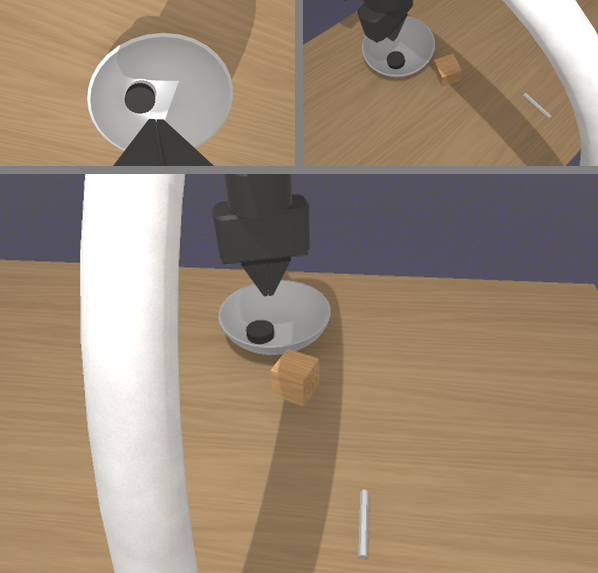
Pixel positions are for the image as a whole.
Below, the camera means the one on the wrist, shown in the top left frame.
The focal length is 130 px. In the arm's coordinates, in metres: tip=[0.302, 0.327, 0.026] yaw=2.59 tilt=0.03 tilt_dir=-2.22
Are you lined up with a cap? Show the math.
Cap: at (139, 98)
Where the gripper would land: (152, 95)
Offset right in the image ~ -0.016 m
Offset up in the image ~ -0.004 m
Image right, in the arm's axes = (cos(yaw), sin(yaw)) = (cos(2.59), sin(2.59)) = (-0.852, 0.524)
Image up, in the arm's axes = (-sin(yaw), cos(yaw)) = (-0.524, -0.852)
Move = offset right * image right + offset up * image up = -0.016 * (-0.852, 0.524) + (-0.004) * (-0.524, -0.852) = (0.016, -0.005) m
Target = tip + move = (0.302, 0.327) + (0.016, -0.005) = (0.318, 0.322) m
Distance to move = sqrt(0.016**2 + (-0.005)**2) = 0.017 m
Lined up (within 0.02 m)? 0.017 < 0.02, so yes
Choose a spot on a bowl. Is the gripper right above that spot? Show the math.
Bowl: at (174, 82)
Where the gripper would land: (152, 95)
Offset right in the image ~ 0.027 m
Offset up in the image ~ 0.012 m
Image right, in the arm's axes = (cos(yaw), sin(yaw)) = (cos(2.59), sin(2.59)) = (-0.852, 0.524)
Image up, in the arm's axes = (-sin(yaw), cos(yaw)) = (-0.524, -0.852)
Move = offset right * image right + offset up * image up = 0.027 * (-0.852, 0.524) + 0.012 * (-0.524, -0.852) = (-0.029, 0.004) m
Target = tip + move = (0.302, 0.327) + (-0.029, 0.004) = (0.273, 0.331) m
Distance to move = sqrt((-0.029)**2 + 0.004**2) = 0.029 m
Lined up (within 0.02 m)? 0.029 >= 0.02, so no
